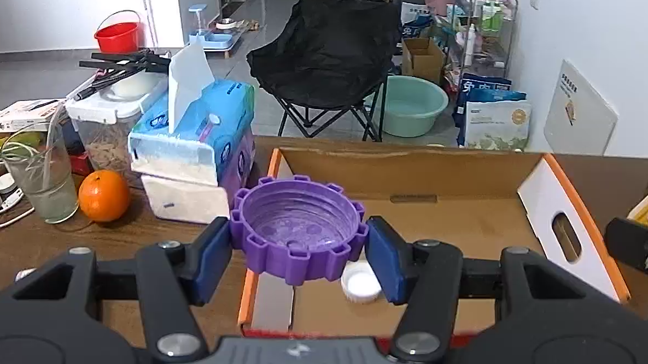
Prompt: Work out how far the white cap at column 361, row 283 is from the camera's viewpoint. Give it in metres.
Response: 0.356

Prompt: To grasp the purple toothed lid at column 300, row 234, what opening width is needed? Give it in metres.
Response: 0.048

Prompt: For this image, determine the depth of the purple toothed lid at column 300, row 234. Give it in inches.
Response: 6.0

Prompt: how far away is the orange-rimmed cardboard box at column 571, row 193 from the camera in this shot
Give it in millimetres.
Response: 366

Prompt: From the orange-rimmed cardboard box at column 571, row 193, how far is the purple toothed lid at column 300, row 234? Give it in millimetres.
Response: 362

